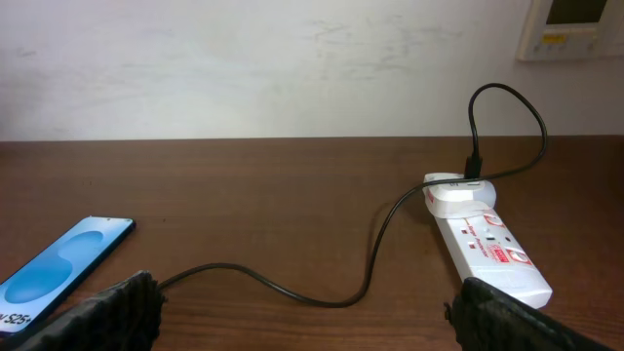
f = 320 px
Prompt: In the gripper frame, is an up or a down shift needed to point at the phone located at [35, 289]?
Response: Down.

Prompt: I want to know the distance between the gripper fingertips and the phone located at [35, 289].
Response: 13.6 in.

